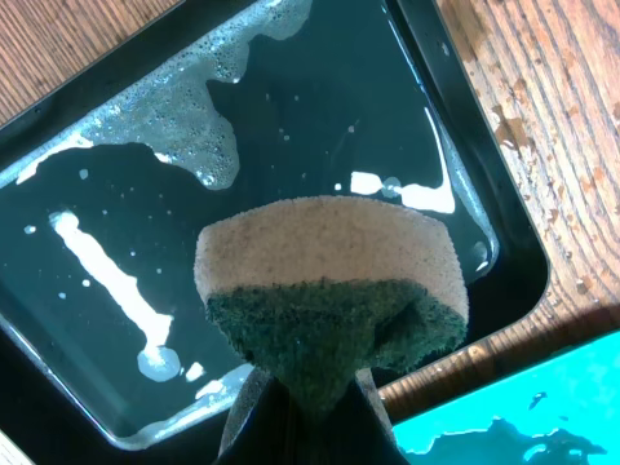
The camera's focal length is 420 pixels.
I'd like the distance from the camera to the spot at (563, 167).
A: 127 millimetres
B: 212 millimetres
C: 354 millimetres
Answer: B
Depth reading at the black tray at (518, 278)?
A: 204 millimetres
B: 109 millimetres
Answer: A
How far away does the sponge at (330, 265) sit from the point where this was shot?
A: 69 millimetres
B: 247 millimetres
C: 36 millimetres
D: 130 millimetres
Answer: A
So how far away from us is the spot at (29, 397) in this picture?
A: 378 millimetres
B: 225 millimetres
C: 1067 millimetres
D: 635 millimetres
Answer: B
